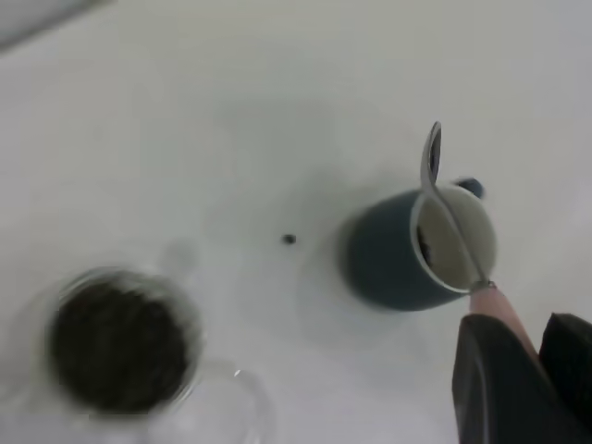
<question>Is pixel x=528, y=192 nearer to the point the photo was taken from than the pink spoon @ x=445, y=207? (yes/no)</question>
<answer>no</answer>
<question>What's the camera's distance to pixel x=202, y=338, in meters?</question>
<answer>Pixel x=202, y=338 sits about 0.398 meters away.</answer>
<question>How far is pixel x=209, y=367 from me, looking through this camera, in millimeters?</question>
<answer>Depth: 396 millimeters.</answer>
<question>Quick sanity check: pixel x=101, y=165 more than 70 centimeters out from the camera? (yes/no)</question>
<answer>no</answer>
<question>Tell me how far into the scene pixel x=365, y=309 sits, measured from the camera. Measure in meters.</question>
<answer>0.465 meters, roughly.</answer>
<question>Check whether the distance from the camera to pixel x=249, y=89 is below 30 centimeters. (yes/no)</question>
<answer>no</answer>
